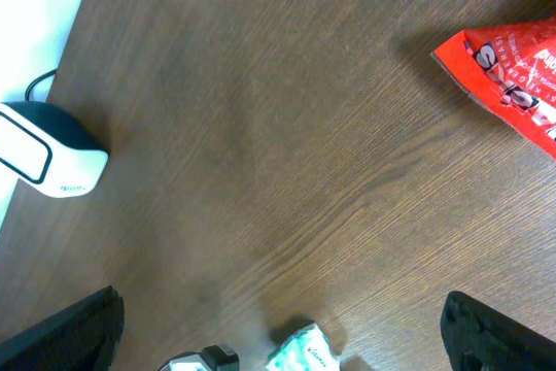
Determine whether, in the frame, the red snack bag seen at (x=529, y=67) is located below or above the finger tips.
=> In the frame, the red snack bag seen at (x=529, y=67) is above the finger tips.
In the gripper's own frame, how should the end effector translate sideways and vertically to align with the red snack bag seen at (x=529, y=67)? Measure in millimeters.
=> You'd move 155 millimeters to the right and 52 millimeters up.
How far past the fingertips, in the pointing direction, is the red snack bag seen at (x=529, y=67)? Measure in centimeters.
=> 14.9 centimeters forward.
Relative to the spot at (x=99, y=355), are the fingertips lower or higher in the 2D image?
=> In the 2D image, the fingertips appear higher than the spot at (x=99, y=355).
